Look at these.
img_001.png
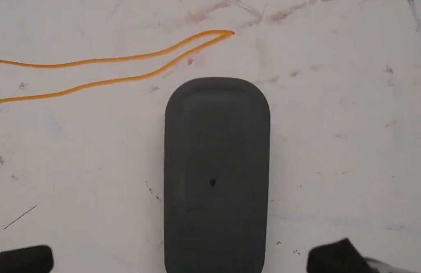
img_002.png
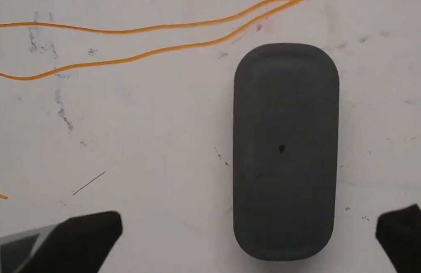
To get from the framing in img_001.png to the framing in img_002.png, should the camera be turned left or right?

left

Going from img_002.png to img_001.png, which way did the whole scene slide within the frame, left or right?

left

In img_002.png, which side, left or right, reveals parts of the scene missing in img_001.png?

left

